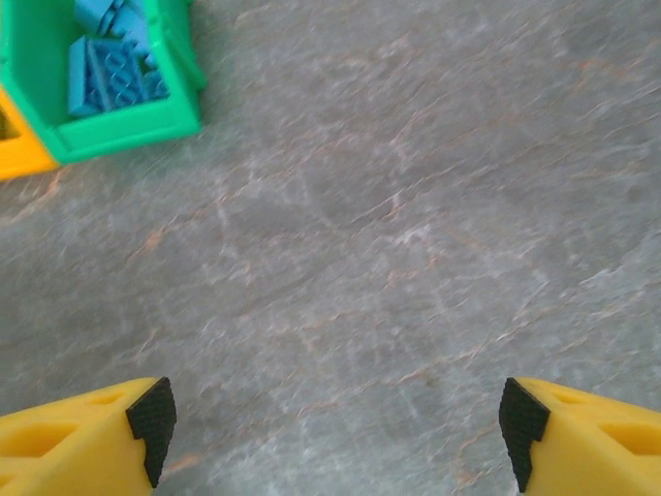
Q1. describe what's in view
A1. A gripper's two yellow fingers with dark pads are open over a grey veined surface, with a green bin of blue toy bricks and part of a yellow-orange bin at the top left.

Q2. Check: pixel (93,173) nearer than 70 cm to camera?
A2. Yep

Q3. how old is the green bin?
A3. Can't tell its age from the photo.

Q4. Does the gap between the lens and the green container @ (129,129) exceed 10 cm?
A4. Yep

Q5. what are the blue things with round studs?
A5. toy building bricks

Q6. Depth-wise, pixel (52,235) or pixel (225,416): which comes first?
A6. Pixel (225,416)

Q7. Pixel (583,22) is how far from the camera in cm?
A7. 30.6 cm

